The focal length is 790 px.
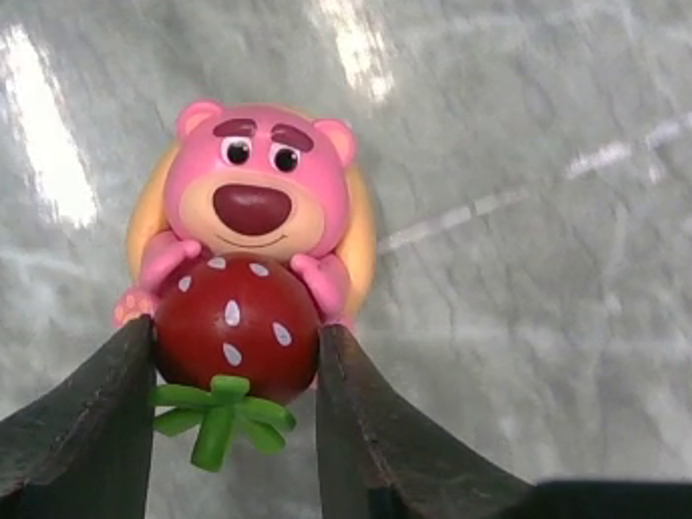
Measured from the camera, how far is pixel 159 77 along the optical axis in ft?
0.59

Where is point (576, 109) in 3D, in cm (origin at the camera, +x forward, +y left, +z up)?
(18.8, -5.3, 3.5)

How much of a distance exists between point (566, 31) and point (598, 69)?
0.01 metres

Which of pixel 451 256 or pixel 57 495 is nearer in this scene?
pixel 57 495

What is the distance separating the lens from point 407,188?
18.5 centimetres

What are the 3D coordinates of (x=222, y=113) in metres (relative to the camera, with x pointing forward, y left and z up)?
(0.153, 0.024, 0.029)

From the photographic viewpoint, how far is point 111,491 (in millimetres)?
94

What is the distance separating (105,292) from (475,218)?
0.09m

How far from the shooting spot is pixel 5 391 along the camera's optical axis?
7.11 inches

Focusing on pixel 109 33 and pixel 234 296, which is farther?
pixel 109 33

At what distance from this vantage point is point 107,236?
18.0 cm

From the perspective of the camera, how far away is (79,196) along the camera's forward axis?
7.05 inches

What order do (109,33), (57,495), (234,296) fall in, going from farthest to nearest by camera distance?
(109,33) → (234,296) → (57,495)

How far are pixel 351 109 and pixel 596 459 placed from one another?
3.96 inches

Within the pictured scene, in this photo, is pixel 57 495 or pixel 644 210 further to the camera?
pixel 644 210

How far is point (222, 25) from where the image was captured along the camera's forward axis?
0.18 metres

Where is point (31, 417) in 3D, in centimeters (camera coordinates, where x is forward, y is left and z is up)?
(9.4, 3.8, -1.9)

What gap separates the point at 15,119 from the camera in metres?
0.18

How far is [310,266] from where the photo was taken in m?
0.15

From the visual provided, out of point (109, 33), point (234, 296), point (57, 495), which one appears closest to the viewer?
point (57, 495)

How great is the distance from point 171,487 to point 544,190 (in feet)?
0.37

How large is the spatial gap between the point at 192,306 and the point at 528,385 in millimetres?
92
